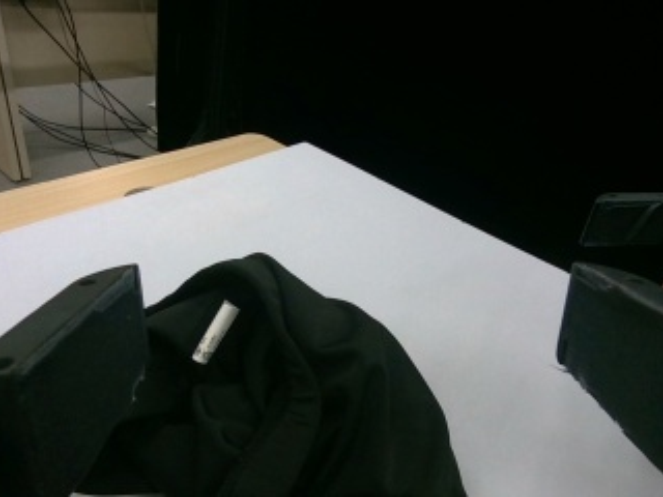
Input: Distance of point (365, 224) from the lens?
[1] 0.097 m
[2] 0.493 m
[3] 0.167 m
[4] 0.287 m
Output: [2]
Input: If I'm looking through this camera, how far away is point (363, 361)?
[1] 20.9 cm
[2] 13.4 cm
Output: [1]
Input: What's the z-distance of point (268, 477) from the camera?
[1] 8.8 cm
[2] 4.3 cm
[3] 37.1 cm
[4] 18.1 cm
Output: [4]
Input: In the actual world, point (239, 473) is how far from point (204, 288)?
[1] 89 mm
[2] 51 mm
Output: [1]
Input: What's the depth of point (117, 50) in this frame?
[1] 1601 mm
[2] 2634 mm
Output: [1]
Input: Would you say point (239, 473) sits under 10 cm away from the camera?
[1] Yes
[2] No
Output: [2]
